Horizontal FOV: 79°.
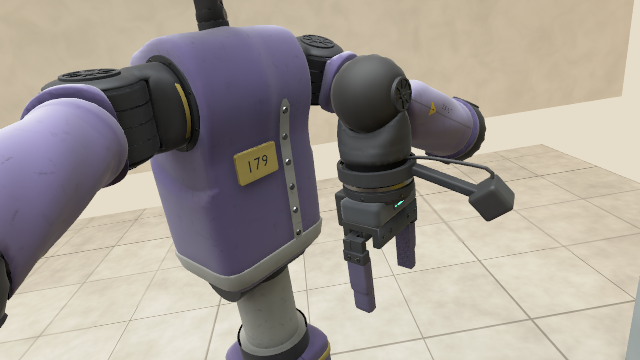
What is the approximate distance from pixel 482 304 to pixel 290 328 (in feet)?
5.09

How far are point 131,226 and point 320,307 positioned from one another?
2.17 meters

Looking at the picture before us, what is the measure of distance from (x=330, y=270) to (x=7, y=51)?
465.9cm

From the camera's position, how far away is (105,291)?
8.088 feet

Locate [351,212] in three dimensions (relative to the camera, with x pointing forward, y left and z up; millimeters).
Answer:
(333, -27, -28)

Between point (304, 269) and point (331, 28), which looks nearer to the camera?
point (304, 269)

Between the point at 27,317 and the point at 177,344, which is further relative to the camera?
the point at 27,317

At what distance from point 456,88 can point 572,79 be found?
1576mm

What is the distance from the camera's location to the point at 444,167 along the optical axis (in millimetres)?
3673

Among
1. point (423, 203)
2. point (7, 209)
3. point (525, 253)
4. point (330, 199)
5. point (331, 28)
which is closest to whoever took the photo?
point (7, 209)

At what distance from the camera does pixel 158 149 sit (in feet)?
1.34

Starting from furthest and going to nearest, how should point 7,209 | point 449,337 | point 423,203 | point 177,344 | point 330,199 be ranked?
point 330,199, point 423,203, point 177,344, point 449,337, point 7,209

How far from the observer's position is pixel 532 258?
2.16 metres

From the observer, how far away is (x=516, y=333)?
5.516 ft

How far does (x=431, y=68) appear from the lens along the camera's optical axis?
4.89m

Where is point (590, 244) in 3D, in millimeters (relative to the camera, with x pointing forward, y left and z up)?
(2209, -1549, -369)

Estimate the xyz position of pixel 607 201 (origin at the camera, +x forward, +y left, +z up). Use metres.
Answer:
(2.639, -1.967, -0.147)

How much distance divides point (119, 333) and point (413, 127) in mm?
2244

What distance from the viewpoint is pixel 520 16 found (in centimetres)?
477.5

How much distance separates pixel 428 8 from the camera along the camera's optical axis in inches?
183.14

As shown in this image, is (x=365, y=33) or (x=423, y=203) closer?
(x=423, y=203)

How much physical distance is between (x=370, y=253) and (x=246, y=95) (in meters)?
2.12

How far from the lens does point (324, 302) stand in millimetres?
2059
